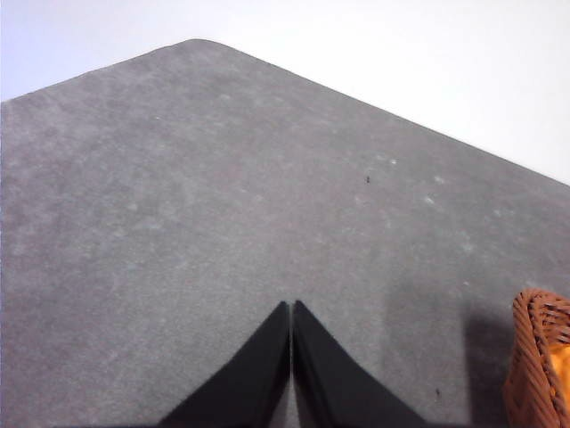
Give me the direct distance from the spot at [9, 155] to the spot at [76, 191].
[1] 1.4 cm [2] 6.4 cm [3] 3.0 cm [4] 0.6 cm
2
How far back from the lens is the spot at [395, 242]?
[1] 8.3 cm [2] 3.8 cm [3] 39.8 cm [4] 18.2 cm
3
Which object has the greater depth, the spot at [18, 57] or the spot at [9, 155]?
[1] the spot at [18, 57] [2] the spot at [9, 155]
1
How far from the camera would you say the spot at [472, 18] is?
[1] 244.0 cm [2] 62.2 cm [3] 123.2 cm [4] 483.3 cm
2
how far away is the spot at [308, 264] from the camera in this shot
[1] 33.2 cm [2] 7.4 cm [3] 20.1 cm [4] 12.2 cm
1
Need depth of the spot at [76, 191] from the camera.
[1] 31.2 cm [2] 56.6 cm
1
